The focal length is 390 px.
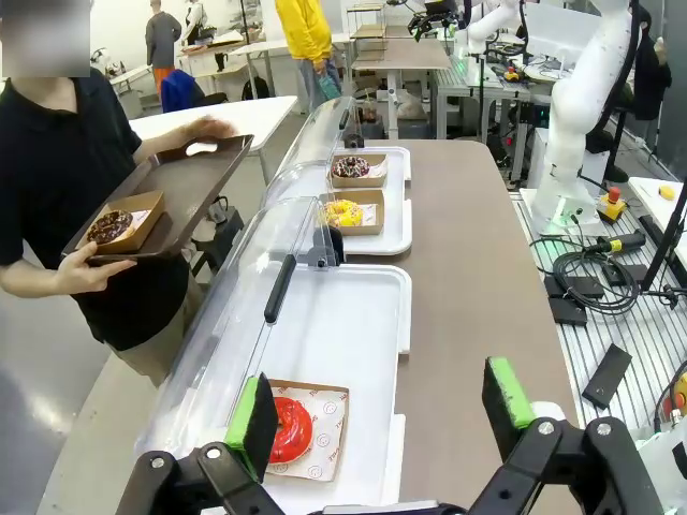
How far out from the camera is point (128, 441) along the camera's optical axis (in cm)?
133.1

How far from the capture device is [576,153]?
2.791ft

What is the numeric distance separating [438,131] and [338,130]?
1790 mm

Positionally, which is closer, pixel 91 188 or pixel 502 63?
pixel 91 188

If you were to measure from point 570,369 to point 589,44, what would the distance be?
73.5 cm

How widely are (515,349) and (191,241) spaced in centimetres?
148.9

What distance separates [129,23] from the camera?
3430mm

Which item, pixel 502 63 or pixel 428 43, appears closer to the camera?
pixel 502 63

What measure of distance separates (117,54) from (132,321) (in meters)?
4.508

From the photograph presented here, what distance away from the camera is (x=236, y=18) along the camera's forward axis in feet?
11.850

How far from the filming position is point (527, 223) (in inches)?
39.47

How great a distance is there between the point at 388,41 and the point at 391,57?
638 mm

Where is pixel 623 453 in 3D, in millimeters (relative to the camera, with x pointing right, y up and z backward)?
(70, -48, -71)

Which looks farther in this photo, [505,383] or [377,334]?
[377,334]

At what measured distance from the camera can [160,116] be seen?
1.653 meters

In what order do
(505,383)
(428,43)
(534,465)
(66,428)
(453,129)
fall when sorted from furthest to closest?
1. (453,129)
2. (428,43)
3. (66,428)
4. (505,383)
5. (534,465)

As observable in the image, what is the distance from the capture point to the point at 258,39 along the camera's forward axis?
367.8 cm

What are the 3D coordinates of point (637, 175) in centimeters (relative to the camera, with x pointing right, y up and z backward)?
(240.8, 71.3, -248.1)

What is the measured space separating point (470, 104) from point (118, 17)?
4010 mm

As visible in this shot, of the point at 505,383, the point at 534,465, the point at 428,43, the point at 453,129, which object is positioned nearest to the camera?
the point at 534,465

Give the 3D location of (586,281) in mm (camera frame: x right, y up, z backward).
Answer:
(578, -45, -798)

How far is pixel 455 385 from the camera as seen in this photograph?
51.0cm

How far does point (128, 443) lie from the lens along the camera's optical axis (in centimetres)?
132.3
